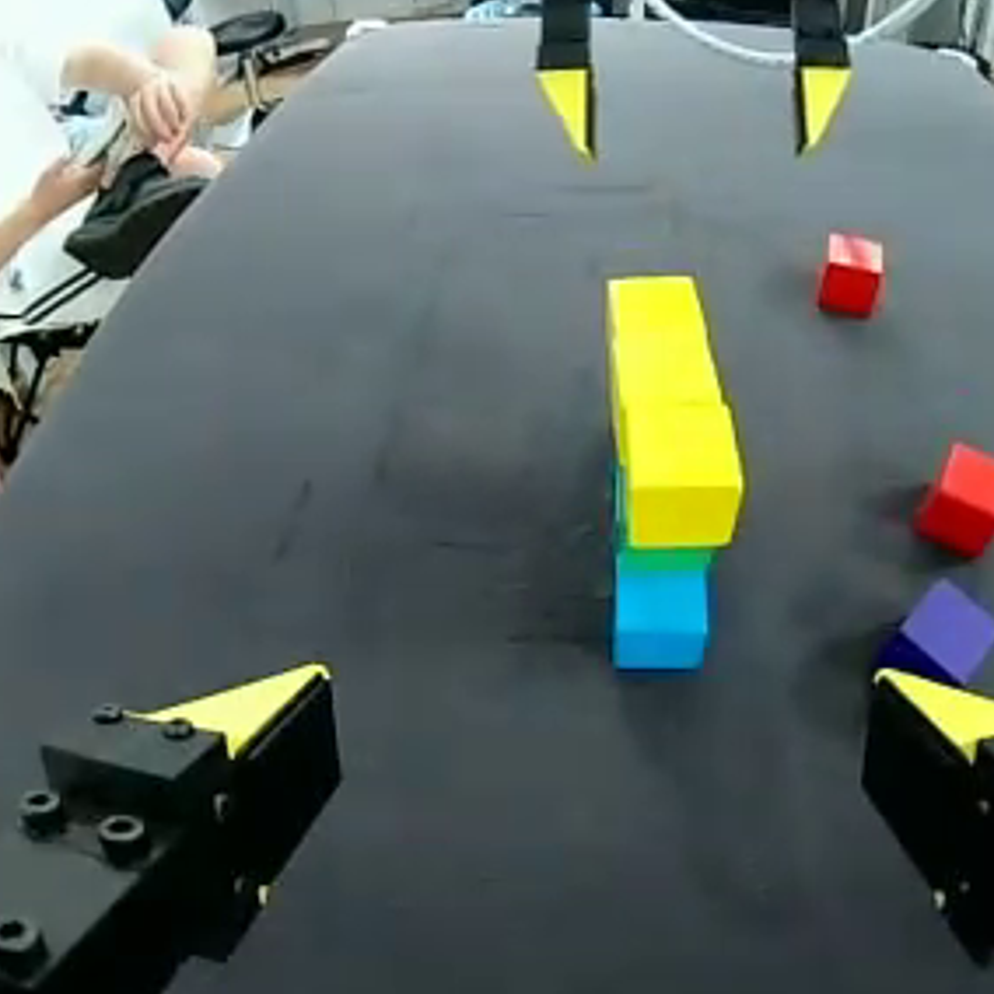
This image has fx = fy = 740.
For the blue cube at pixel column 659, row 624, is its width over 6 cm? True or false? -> false
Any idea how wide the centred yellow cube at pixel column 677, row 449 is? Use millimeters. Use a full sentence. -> The width across the centred yellow cube at pixel column 677, row 449 works out to 32 mm.
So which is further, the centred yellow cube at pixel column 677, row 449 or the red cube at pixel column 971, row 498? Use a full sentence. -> For the centred yellow cube at pixel column 677, row 449 versus the red cube at pixel column 971, row 498, the deeper object is the red cube.
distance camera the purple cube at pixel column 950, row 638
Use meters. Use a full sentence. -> Relative to the camera, the purple cube at pixel column 950, row 638 sits at a depth of 0.224 m.
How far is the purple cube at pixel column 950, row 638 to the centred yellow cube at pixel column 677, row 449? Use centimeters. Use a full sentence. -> The distance separating the purple cube at pixel column 950, row 638 and the centred yellow cube at pixel column 677, row 449 is roughly 12.1 cm.
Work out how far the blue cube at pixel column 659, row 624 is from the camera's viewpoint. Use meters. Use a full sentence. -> The camera sees the blue cube at pixel column 659, row 624 at a depth of 0.231 m.
